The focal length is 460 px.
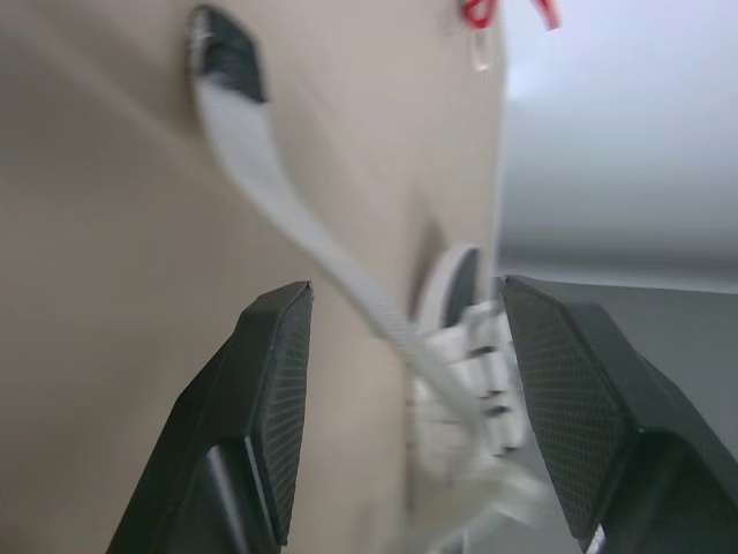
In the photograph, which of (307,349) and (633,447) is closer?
(633,447)

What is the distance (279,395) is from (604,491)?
0.05 m

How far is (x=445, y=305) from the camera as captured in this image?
0.836 ft

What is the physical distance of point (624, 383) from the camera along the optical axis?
62 mm

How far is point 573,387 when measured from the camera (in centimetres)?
7.1

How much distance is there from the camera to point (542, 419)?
8.3 centimetres

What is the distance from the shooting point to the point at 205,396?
0.213 feet

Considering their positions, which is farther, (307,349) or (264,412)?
(307,349)

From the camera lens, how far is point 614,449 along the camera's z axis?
0.198ft

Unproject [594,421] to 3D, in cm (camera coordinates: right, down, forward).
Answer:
(3.2, 2.1, 6.5)

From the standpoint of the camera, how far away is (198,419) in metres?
0.06

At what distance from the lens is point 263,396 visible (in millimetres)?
65

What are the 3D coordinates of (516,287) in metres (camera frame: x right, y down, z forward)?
(0.031, 0.003, 0.098)
